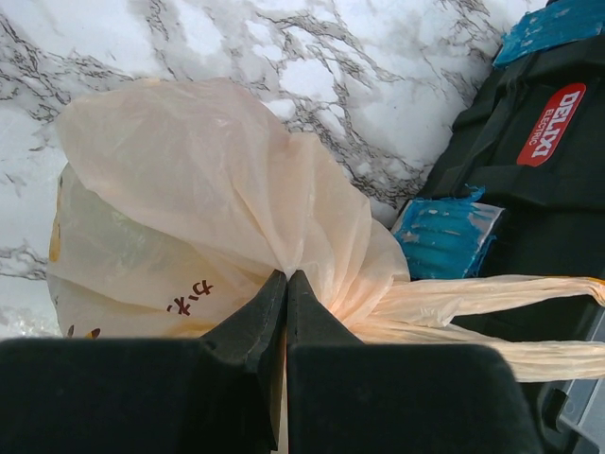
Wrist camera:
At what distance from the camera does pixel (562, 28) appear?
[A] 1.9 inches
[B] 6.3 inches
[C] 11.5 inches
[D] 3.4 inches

[C] 11.5 inches

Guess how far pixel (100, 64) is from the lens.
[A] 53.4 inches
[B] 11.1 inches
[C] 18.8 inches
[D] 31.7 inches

[B] 11.1 inches

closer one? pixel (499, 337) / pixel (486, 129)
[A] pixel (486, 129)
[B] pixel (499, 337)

[B] pixel (499, 337)

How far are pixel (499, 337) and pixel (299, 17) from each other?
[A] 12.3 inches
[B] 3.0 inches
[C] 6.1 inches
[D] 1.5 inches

[A] 12.3 inches

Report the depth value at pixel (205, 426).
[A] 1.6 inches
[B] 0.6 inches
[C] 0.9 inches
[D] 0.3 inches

[A] 1.6 inches

